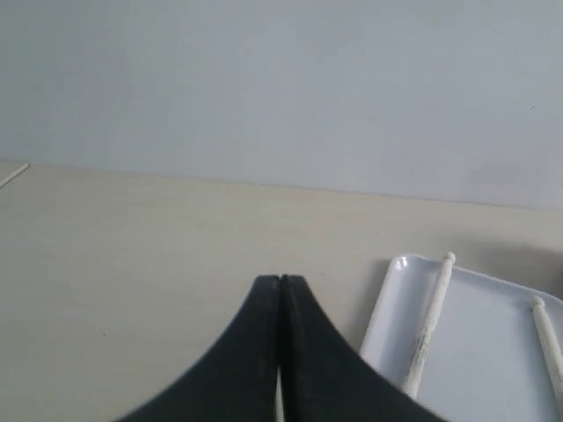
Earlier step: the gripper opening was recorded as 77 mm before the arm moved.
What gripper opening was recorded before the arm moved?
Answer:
77 mm
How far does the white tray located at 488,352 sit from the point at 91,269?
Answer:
Roughly 41.3 centimeters
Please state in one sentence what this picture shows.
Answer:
The picture shows a pale tabletop with a light-coloured tray holding white rod-like objects on the right, and a dark gripper at the bottom.
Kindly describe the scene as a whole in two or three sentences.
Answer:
A pale, largely empty tabletop stands in front of a plain grey background. On the right is a light-coloured tray with two slender white rod-like objects, and a dark object is partly visible at the right edge. The dark, pointed shape of a gripper appears at the bottom of the view.
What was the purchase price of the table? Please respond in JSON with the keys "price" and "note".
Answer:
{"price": null, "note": "The purchase price of the table cannot be determined from the photo."}
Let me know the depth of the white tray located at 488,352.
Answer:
Roughly 41.4 centimeters
